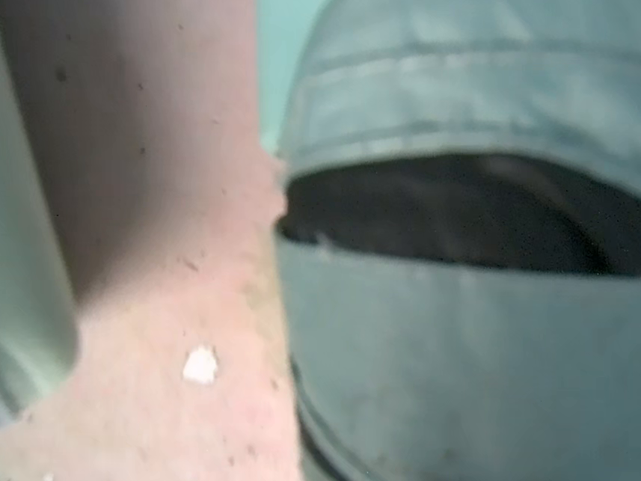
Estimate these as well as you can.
Find the depth of pixel [234, 137].

12.8 centimeters

Find the depth of pixel [172, 237].

14.1 centimeters

Find the depth of pixel [135, 60].

13.7 centimeters

Find the depth of pixel [70, 185].

15.2 centimeters

Find the depth of pixel [159, 202].

14.1 centimeters

Find the depth of pixel [227, 348].

13.9 centimeters

